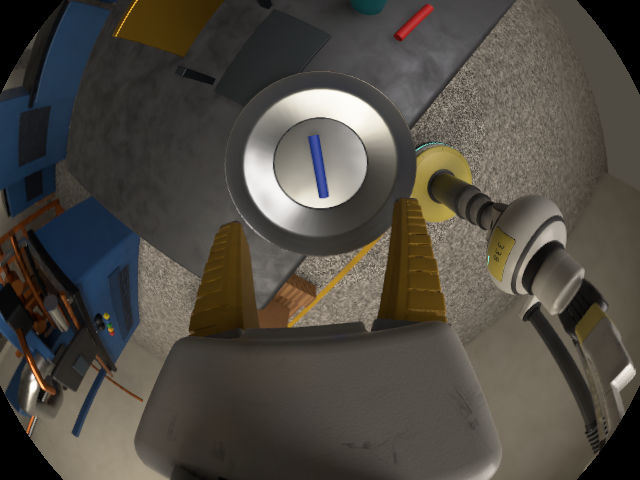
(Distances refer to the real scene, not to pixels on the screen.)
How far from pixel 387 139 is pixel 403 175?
0.077m

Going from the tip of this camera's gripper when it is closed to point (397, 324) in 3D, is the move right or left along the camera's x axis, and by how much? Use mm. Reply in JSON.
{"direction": "right", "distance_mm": 25}

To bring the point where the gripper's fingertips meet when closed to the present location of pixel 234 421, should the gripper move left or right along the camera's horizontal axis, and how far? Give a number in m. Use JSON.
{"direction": "left", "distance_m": 0.016}

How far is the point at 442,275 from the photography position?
1646 millimetres

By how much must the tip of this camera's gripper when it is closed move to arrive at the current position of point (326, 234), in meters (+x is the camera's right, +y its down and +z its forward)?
(0.016, 0.001, 0.297)

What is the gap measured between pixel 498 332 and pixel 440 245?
1.928 metres

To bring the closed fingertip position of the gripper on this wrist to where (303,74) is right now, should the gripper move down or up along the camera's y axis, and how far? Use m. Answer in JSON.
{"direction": "up", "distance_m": 0.261}

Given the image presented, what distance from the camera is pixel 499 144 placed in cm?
106.5

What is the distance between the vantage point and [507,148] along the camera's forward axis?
1068 mm

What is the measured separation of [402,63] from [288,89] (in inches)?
9.57

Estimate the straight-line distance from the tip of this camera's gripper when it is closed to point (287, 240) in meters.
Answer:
0.289

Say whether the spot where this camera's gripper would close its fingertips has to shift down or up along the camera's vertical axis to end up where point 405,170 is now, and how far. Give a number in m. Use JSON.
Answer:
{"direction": "up", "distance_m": 0.122}

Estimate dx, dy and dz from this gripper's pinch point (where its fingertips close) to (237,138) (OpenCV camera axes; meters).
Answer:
(-0.151, -0.175, 0.174)

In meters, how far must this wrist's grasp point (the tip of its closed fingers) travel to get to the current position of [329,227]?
0.297

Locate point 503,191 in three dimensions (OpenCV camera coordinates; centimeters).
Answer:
(150.1, -39.7, 124.1)

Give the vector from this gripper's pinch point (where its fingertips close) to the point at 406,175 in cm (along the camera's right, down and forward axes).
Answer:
(16.9, -11.2, 20.6)

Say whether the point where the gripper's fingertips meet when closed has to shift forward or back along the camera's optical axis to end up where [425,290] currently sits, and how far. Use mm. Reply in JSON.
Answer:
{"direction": "back", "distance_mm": 99}

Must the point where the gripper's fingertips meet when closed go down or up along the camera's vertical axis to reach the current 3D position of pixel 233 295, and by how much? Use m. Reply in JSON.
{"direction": "down", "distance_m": 0.037}

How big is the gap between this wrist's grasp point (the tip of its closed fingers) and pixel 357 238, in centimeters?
29.0

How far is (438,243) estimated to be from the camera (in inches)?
58.53
